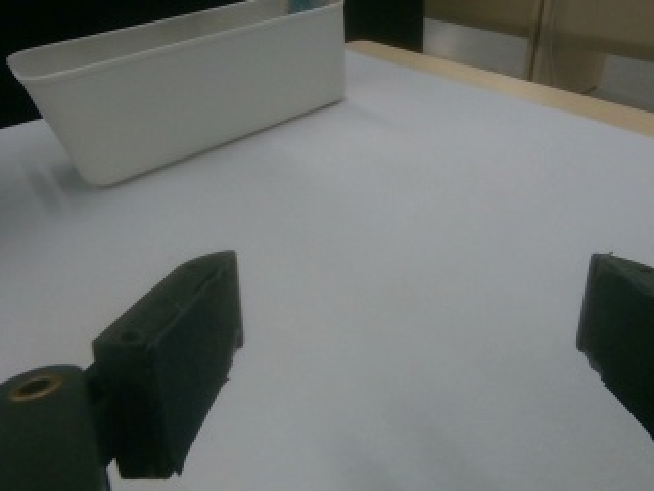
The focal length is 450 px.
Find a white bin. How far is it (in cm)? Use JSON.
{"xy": [152, 91], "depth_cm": 34.7}
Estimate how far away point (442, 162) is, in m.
0.36
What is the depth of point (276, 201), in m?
0.33
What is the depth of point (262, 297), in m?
0.26
